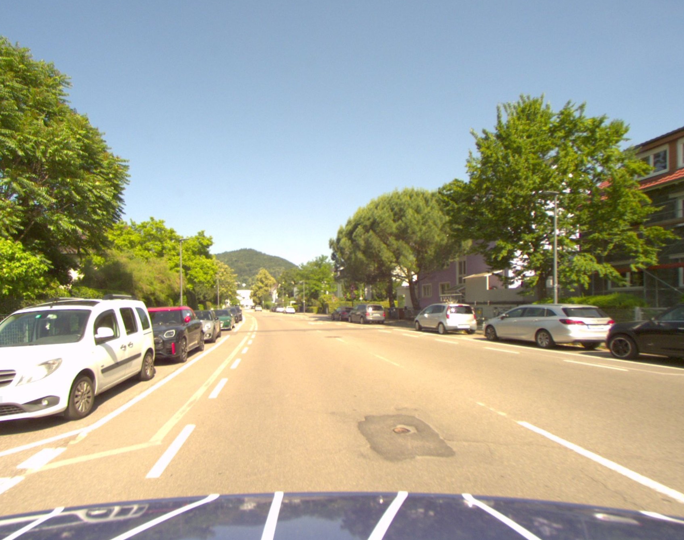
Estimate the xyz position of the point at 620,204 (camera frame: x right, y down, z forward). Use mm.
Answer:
(11447, -2612, 18307)

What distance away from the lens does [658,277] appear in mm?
21048

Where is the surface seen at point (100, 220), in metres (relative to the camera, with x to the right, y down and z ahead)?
(-9.04, -1.87, 12.51)

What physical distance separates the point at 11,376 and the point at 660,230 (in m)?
22.5

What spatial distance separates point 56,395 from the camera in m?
4.03

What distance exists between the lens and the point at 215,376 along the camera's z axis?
27.0 ft

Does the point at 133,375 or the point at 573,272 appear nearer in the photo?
the point at 133,375

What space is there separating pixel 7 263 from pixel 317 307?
5773 centimetres

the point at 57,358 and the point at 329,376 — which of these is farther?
the point at 329,376

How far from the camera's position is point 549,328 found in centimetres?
1291

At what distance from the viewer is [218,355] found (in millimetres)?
11840

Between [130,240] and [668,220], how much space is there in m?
33.6

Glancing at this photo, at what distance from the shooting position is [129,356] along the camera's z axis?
6.20m

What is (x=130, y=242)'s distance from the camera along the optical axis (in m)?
29.0

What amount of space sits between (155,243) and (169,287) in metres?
10.5

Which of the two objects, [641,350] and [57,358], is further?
[641,350]

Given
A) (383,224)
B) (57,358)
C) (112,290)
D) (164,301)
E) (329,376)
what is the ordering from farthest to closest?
(383,224) → (164,301) → (112,290) → (329,376) → (57,358)

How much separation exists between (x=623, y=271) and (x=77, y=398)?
24830mm

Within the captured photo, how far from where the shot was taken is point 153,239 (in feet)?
98.3

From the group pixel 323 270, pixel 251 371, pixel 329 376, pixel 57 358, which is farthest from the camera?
pixel 323 270

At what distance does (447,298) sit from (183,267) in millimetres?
25235

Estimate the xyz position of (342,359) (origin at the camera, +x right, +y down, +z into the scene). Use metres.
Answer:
(-0.09, 2.66, 10.76)

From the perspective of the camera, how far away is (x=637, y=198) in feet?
62.1
